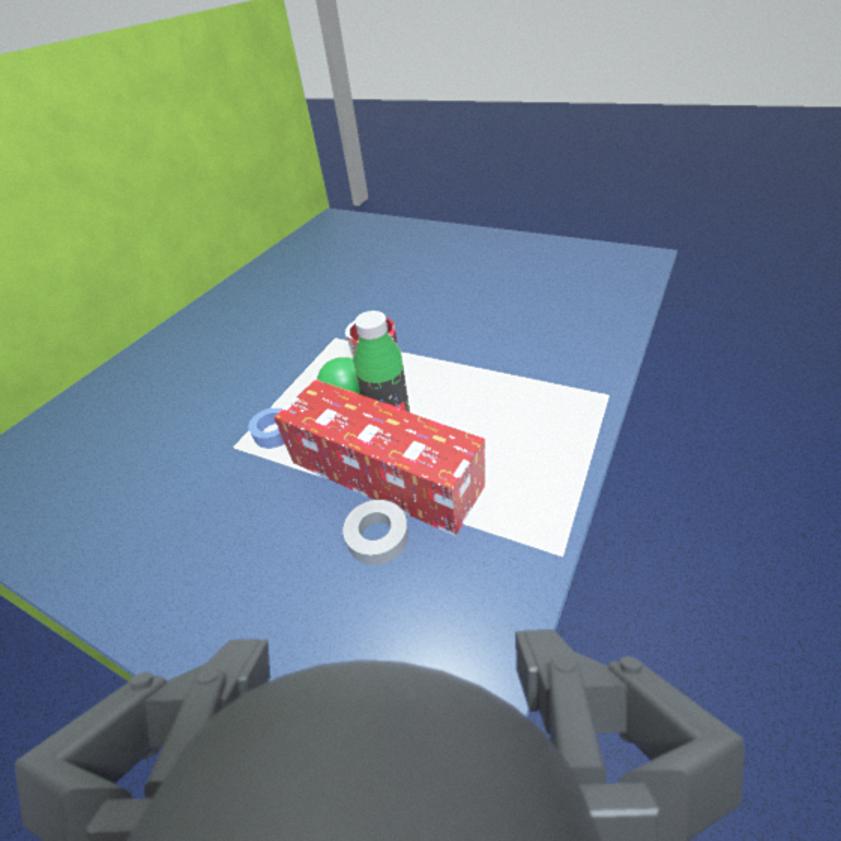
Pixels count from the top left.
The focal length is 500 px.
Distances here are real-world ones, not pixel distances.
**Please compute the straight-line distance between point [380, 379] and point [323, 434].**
3.2 inches.

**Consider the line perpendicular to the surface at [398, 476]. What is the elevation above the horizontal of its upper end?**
1 degree.

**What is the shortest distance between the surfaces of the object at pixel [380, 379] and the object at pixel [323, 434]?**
0.3 inches.

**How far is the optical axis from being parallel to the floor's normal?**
46 degrees.

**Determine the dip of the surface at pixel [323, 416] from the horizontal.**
0 degrees.

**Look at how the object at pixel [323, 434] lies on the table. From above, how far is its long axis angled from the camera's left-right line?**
31 degrees.

